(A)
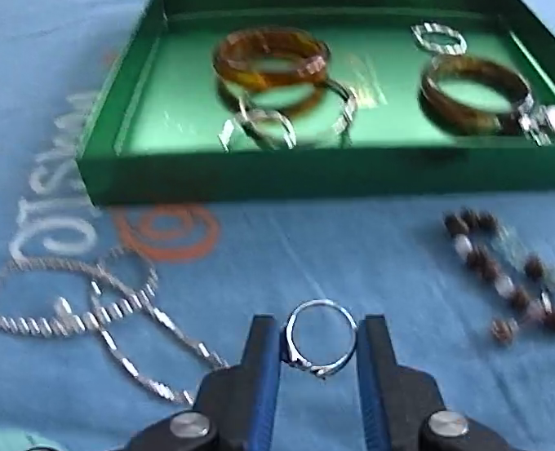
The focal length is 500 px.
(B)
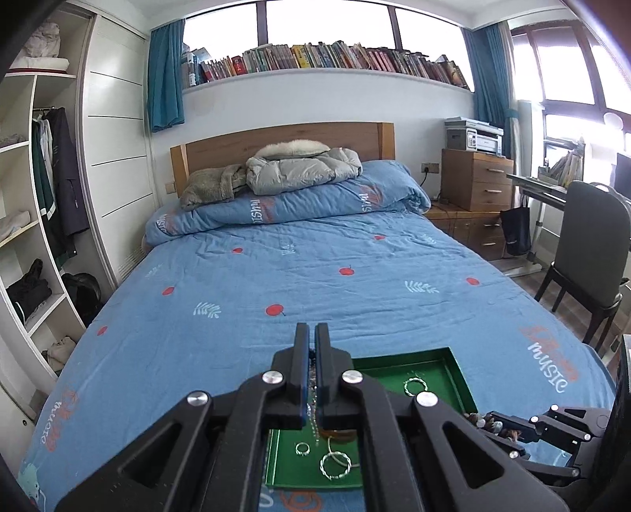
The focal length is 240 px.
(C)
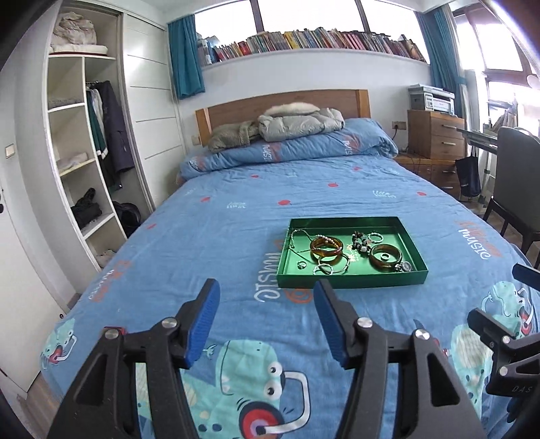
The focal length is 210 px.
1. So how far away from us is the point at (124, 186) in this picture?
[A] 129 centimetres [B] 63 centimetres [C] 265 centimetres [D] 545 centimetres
A
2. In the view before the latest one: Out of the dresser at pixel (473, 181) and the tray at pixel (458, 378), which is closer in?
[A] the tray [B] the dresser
A
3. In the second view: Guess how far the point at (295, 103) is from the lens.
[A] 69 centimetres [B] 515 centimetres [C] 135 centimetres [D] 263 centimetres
C
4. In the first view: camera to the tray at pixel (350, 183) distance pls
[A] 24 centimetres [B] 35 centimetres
A
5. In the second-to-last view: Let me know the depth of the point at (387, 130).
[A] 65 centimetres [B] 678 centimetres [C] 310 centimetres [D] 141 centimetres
D
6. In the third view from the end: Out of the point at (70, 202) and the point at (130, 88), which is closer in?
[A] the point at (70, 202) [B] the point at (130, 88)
A
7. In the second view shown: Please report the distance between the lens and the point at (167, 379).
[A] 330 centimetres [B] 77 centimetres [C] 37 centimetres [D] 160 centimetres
C
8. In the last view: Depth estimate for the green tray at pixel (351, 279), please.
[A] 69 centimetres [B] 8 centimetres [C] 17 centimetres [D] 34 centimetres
D
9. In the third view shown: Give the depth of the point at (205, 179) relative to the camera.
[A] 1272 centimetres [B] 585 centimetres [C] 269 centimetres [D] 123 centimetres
D
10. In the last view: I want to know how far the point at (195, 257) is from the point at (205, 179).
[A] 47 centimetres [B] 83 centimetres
B
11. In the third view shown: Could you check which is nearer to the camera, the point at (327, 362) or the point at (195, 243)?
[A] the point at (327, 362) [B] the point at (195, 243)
A
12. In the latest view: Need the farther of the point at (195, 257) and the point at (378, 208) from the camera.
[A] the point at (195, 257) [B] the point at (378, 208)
B
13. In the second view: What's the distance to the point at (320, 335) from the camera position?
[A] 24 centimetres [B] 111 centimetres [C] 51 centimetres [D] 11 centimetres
D
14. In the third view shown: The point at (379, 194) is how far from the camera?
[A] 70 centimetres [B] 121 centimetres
A
